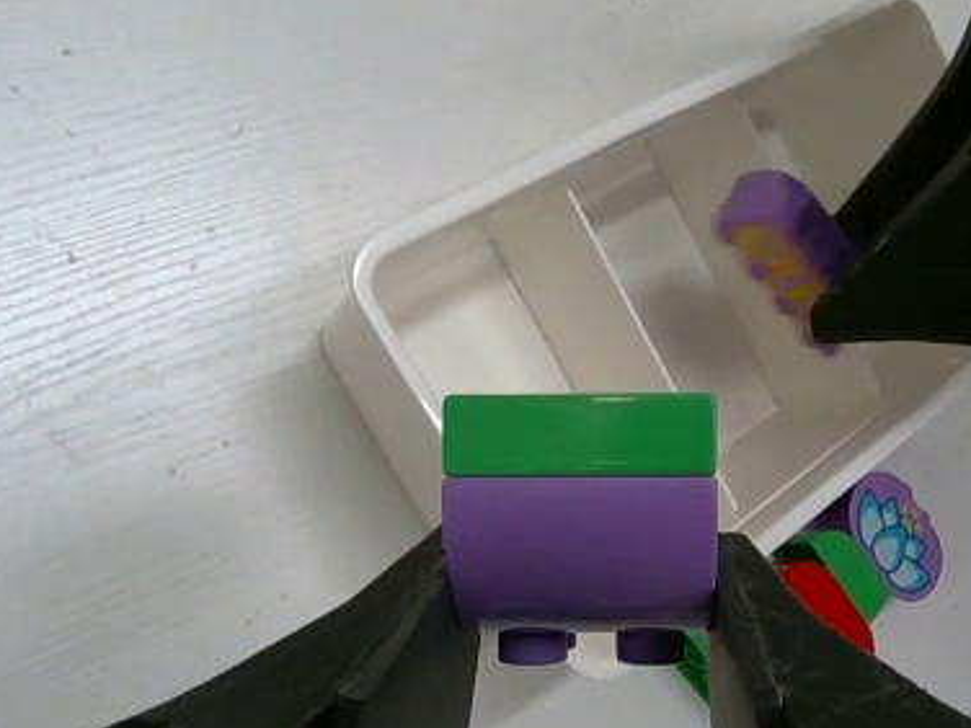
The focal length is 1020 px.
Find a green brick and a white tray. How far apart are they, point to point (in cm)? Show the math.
Green brick: pixel (497, 434), depth: about 11.7 cm
White tray: pixel (572, 274), depth: about 35.4 cm
Offset in the image plane: about 5.7 cm
Depth offset = 35.4 - 11.7 = 23.7 cm
Straight-line distance = sqrt(offset in the image plane^2 + depth offset^2) = sqrt(5.7^2 + 23.7^2) = 24.4 cm
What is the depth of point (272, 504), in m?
0.341
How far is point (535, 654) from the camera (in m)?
0.130
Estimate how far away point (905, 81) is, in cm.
41.5
